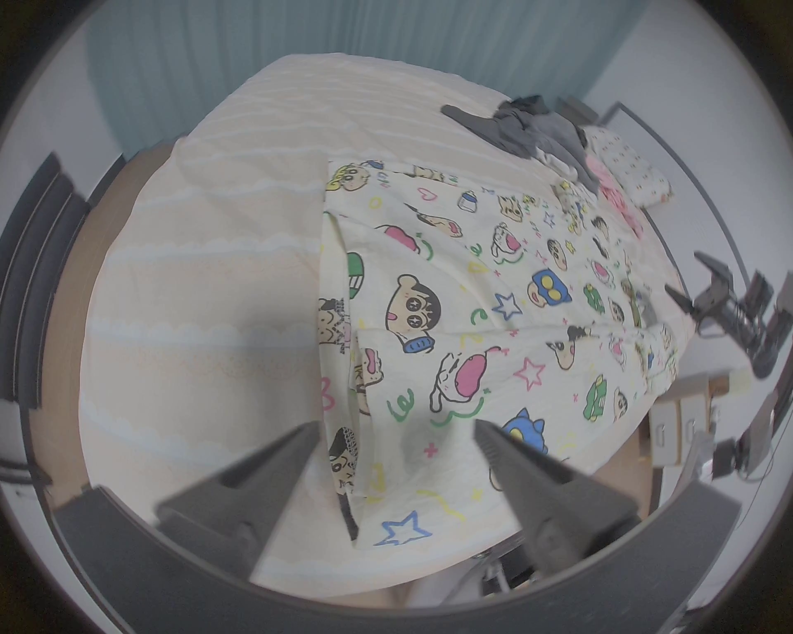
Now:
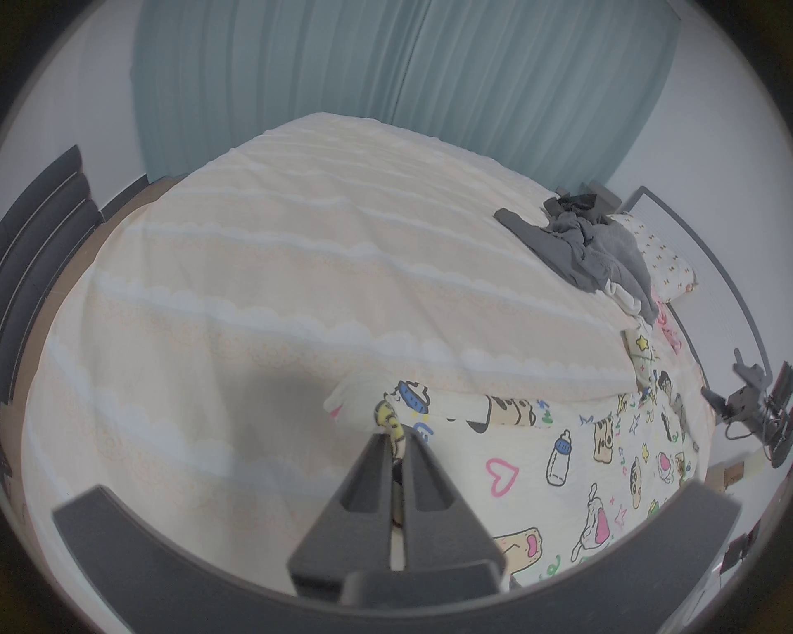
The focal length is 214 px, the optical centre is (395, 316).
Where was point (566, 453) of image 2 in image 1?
[475, 202]
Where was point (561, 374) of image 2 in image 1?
[473, 176]
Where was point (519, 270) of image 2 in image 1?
[452, 136]
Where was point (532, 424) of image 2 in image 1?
[446, 182]
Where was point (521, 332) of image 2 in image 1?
[444, 156]
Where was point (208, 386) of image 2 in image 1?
[283, 169]
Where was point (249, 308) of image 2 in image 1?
[296, 147]
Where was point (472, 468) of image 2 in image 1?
[411, 189]
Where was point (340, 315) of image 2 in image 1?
[341, 145]
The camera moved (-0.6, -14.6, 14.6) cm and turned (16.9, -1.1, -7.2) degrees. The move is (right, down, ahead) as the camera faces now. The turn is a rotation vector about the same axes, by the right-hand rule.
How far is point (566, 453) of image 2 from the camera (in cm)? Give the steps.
Same point in image 1: (475, 202)
Lens distortion: too large to triangulate
Depth ≈ 10.7 cm
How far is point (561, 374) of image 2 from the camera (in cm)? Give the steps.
Same point in image 1: (473, 176)
Lens distortion: too large to triangulate
Depth ≈ 14.8 cm
